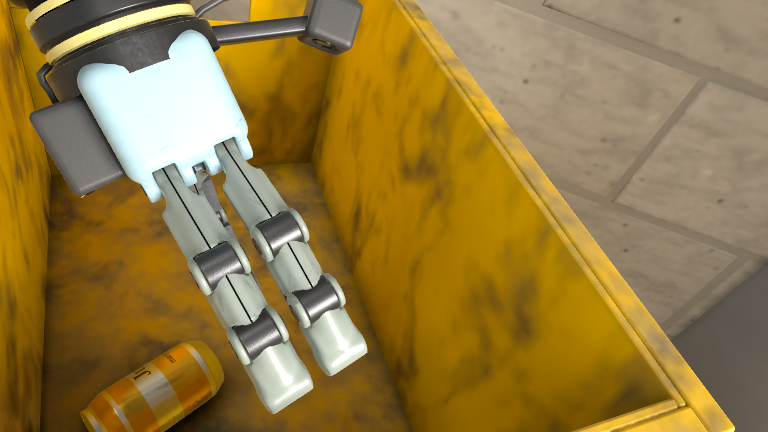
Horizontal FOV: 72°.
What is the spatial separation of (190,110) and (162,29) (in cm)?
3.1

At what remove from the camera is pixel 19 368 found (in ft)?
1.200

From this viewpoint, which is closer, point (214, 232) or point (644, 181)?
point (214, 232)

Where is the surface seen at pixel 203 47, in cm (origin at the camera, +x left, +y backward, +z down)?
(7.1, -21.0, -6.7)

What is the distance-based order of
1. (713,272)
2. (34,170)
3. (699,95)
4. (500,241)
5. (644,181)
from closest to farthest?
(500,241)
(34,170)
(699,95)
(644,181)
(713,272)

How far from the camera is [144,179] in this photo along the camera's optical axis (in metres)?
0.207

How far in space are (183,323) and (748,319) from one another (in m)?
0.781

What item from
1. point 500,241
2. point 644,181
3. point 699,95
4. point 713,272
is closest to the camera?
point 500,241

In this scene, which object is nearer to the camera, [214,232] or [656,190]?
[214,232]

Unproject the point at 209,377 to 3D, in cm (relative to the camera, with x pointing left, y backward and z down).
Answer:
(14.0, -42.7, 13.0)

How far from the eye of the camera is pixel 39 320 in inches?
17.56

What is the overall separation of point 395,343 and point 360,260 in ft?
0.339

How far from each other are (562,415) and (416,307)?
17.4 centimetres

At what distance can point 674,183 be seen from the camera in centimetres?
74.6

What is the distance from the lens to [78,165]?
0.210 m

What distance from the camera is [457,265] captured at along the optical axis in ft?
1.281

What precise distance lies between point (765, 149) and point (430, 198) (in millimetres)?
530

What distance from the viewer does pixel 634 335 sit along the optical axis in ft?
0.837

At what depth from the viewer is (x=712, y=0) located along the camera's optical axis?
0.587m

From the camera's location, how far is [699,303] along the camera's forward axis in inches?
34.71

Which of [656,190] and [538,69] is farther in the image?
[656,190]

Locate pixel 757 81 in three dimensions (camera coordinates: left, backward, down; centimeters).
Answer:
(-44.4, -63.1, -16.0)

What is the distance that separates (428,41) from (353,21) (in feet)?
0.550
